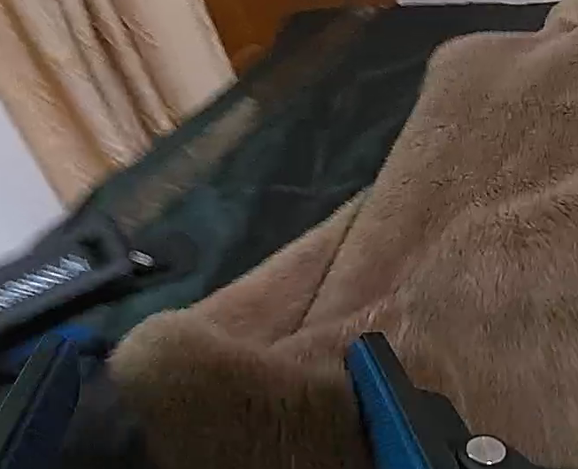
camera range to point (232, 424) (m): 0.114
measured distance point (171, 106) to point (509, 62) (m): 0.836
less depth (point (355, 166) vs point (188, 365)): point (188, 365)
point (384, 268) distance from viewpoint (m): 0.159
point (441, 182) z distance from camera (m): 0.172
point (171, 106) z distance from camera (m): 0.957
distance from camera to point (509, 62) (m): 0.195
